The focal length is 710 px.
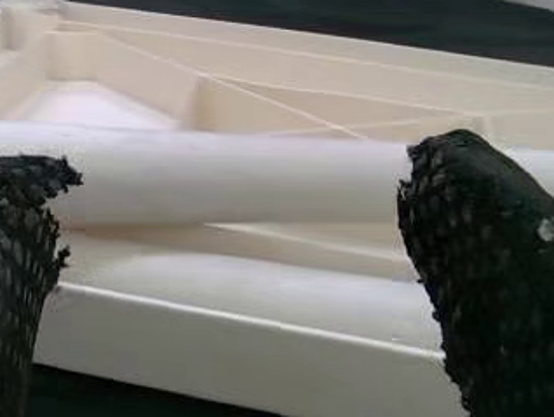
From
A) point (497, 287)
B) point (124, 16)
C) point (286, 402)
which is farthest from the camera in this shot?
point (124, 16)

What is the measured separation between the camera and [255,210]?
22.9 centimetres

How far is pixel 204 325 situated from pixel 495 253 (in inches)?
4.52

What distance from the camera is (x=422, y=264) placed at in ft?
0.32

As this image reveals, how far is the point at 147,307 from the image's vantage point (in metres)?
0.18

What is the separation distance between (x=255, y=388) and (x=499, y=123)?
0.25 m

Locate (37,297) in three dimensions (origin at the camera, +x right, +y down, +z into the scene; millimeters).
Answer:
(-29, 11, 83)

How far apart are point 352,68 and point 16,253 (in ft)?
1.19

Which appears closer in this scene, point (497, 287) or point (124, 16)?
point (497, 287)

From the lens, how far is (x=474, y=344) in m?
0.09

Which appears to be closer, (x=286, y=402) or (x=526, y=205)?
(x=526, y=205)

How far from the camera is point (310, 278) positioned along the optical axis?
210 millimetres

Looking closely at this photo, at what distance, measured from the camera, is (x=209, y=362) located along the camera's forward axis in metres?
0.19

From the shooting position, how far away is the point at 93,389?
191 millimetres

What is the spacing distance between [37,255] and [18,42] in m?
0.37

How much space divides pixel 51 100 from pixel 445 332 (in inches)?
12.56

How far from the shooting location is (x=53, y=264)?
8.9 centimetres

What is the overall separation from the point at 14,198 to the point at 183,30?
36.5cm

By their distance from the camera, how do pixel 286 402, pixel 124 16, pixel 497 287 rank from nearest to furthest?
pixel 497 287 → pixel 286 402 → pixel 124 16

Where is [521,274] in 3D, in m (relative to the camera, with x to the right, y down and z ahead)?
(0.025, 0.007, 0.078)

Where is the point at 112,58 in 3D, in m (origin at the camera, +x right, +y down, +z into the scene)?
(-0.097, -0.088, 0.397)

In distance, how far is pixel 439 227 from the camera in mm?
92
